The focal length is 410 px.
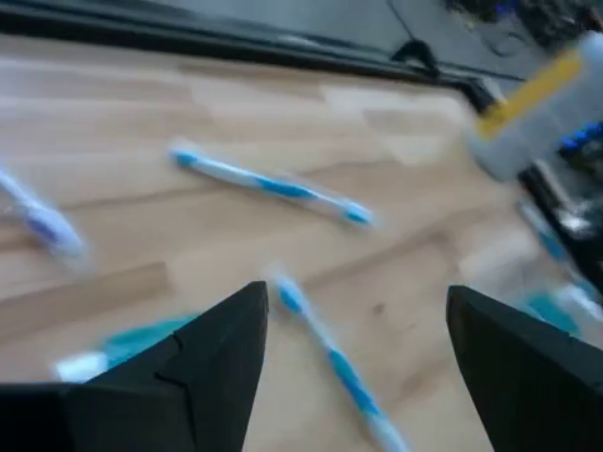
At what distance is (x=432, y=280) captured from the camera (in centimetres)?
34.1

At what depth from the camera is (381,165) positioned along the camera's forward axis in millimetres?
376

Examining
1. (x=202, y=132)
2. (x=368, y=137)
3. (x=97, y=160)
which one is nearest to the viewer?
(x=97, y=160)

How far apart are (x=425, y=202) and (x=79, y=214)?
285mm

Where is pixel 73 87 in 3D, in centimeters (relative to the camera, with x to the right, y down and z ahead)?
(-14.7, -9.0, 26.9)

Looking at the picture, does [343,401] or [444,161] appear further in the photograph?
[444,161]

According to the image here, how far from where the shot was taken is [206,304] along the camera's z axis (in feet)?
0.804

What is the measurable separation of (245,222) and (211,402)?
0.712 ft

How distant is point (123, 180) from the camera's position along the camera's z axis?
25.7cm

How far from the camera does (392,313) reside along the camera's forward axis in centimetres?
30.5

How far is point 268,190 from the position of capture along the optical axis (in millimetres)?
304

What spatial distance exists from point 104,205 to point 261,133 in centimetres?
13.2

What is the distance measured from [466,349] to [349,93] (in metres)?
0.350

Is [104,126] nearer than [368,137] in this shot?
Yes

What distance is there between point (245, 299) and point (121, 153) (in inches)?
8.11

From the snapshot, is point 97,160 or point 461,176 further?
point 461,176

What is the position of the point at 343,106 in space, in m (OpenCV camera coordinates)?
(0.041, -0.115, 0.390)

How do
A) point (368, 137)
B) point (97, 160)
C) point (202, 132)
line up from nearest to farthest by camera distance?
point (97, 160), point (202, 132), point (368, 137)

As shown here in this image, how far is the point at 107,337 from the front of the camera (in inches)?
8.41

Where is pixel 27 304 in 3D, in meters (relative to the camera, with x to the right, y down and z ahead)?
(-0.135, 0.039, 0.205)

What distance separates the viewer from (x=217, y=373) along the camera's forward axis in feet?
0.233

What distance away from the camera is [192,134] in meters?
0.295

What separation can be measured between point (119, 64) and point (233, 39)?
0.105 m
